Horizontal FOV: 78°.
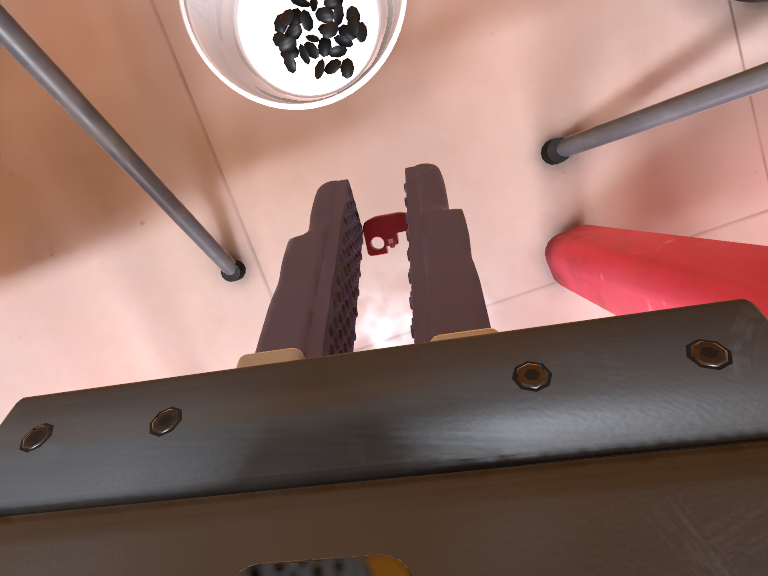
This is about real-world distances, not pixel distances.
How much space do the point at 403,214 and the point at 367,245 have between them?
1.6 cm

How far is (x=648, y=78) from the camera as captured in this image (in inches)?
21.29

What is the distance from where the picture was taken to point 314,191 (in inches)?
22.55

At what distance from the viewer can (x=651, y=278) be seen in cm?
39.2

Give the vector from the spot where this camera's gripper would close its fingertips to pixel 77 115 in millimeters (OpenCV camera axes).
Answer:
(-245, -110, 227)

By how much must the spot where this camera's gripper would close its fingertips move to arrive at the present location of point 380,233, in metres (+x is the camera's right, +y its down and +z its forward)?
(-0.001, 0.010, 0.004)

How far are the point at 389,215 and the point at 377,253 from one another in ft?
0.043

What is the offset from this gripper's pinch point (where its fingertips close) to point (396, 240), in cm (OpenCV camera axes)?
(0.4, 1.2, 0.4)

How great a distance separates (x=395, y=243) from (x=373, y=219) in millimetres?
11

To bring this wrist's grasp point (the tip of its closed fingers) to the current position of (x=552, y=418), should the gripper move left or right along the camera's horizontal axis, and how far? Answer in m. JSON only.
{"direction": "right", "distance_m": 0.020}

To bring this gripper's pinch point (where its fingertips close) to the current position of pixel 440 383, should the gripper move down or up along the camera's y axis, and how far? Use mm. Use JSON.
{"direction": "down", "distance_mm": 40}

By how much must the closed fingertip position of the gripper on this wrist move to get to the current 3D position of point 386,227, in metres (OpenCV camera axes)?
(0.001, 0.008, 0.003)

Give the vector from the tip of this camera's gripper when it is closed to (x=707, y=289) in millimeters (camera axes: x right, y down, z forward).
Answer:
(231, 29, 186)

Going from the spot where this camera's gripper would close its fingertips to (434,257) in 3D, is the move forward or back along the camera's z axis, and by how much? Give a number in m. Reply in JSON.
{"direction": "back", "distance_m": 0.047}

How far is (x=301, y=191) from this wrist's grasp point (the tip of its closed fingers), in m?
0.444

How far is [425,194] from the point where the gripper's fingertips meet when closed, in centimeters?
2.7

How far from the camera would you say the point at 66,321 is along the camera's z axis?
61.0 cm

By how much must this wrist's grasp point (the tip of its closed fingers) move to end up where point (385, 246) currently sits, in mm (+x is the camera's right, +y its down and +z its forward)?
(1, 14, 5)

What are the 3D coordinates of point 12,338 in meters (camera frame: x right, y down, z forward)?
(-0.485, 0.066, 0.616)

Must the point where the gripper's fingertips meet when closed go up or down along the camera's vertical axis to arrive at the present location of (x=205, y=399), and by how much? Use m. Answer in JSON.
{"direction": "down", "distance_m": 0.044}
